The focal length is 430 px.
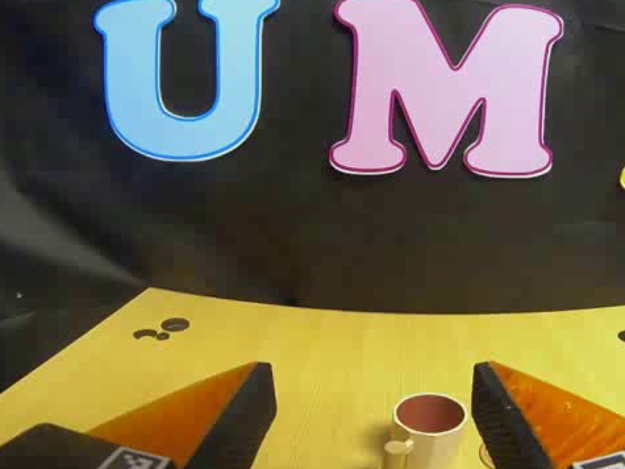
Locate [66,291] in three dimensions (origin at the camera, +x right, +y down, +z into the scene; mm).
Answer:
(-516, 150, 767)

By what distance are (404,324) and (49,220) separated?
0.721m

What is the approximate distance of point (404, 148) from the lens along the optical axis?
627 mm

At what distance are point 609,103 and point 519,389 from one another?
0.654 meters

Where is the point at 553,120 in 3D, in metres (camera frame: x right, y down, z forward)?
(0.379, -0.199, 0.565)

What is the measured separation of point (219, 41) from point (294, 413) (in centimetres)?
61.4

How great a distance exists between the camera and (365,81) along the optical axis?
0.586m

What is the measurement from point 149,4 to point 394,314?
759 mm

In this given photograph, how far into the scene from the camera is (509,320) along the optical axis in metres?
0.723

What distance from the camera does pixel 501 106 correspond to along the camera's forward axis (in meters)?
0.570

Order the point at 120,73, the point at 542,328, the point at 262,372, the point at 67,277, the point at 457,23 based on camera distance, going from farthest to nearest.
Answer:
the point at 67,277 → the point at 542,328 → the point at 120,73 → the point at 457,23 → the point at 262,372

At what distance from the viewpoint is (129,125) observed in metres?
0.652

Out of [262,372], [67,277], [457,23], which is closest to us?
[262,372]

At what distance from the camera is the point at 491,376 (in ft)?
0.440

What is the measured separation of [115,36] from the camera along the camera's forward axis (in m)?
0.582

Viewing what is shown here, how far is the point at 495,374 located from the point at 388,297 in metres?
0.633

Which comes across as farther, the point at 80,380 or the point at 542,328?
the point at 542,328

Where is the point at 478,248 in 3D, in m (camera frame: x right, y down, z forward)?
(0.284, 0.032, 0.688)

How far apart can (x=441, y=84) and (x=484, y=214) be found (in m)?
0.253

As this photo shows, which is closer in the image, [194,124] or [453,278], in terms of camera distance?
[194,124]

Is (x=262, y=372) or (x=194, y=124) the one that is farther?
(x=194, y=124)

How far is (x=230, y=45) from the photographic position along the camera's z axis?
0.579 metres

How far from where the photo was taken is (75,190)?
0.714 m
